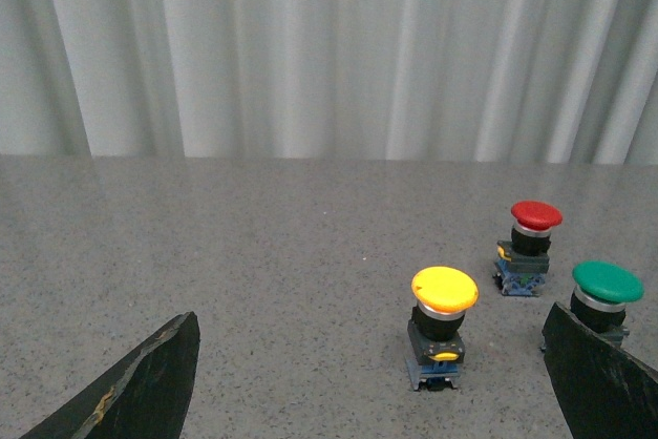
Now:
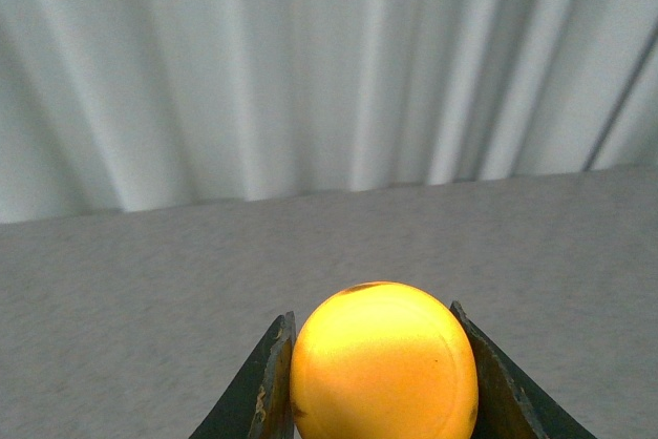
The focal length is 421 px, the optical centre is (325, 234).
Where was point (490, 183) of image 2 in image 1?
[605, 165]
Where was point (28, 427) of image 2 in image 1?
[236, 250]
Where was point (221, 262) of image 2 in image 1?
[372, 187]
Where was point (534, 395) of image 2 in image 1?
on the gripper
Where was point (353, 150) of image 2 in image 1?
[481, 123]
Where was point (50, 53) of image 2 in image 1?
[271, 18]
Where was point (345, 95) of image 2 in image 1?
[482, 72]
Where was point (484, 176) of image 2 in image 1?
[598, 161]
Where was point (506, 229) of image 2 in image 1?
[627, 189]
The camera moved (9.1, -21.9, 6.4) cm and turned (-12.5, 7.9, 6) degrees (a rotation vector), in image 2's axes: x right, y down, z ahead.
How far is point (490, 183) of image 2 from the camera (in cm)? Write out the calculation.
Same point in image 1: (605, 165)
Lens distortion: small
Without the rotation = (605, 165) rotated by (12.5, -7.9, -6) degrees = (530, 49)
Disparity in y = 49 - 183 = -134 px
Pixels from centre = 49 - 234 = -185 px
Depth = (focal length * move down - pixels from centre * move ahead) / disparity = (421 * (-21.9) - (-185) * 6.4) / (-134) = (-9219.9 - (-1184)) / (-134) = -8035.9 / (-134) = 60.0 cm
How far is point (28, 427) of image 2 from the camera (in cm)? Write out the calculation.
Same point in image 1: (236, 250)
Lens distortion: small
Without the rotation = (236, 250) rotated by (12.5, -7.9, -6) degrees = (169, 169)
Disparity in y = 169 - 427 = -258 px
Pixels from centre = 169 - 234 = -65 px
Depth = (focal length * move down - pixels from centre * move ahead) / disparity = (421 * (-21.9) - (-65) * 6.4) / (-258) = (-9219.9 - (-416)) / (-258) = -8803.9 / (-258) = 34.1 cm
